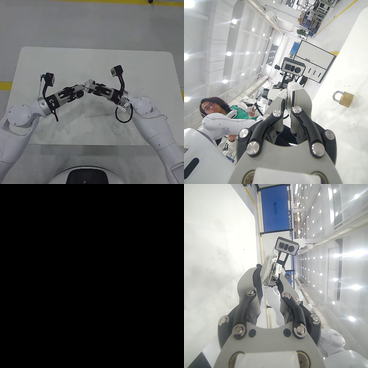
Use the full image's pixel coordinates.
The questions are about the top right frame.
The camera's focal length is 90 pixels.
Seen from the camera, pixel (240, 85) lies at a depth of 5.8 meters.
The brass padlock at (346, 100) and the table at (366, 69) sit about 0.1 meters from each other.
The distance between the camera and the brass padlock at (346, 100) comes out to 0.3 meters.
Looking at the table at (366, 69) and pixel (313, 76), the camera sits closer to the table at (366, 69).
